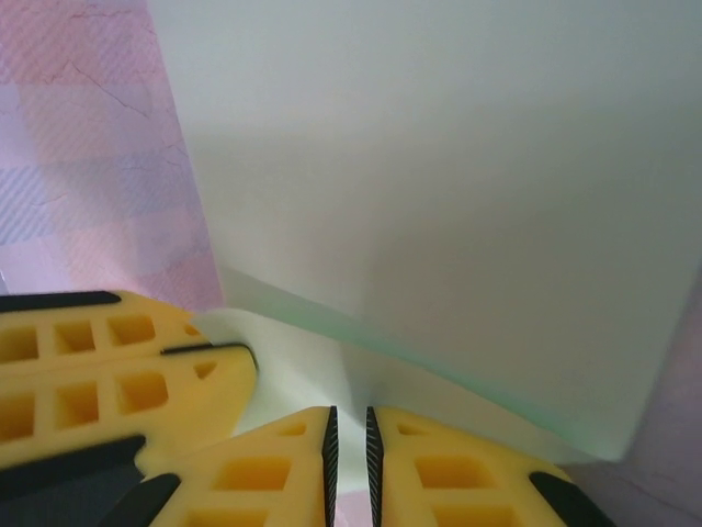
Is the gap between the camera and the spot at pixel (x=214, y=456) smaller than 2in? no
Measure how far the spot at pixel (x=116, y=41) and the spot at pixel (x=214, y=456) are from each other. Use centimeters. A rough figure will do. 12cm
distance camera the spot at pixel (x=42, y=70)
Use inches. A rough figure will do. 7in
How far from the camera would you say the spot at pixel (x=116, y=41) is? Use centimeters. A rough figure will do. 13cm
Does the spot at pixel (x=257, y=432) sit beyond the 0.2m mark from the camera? no
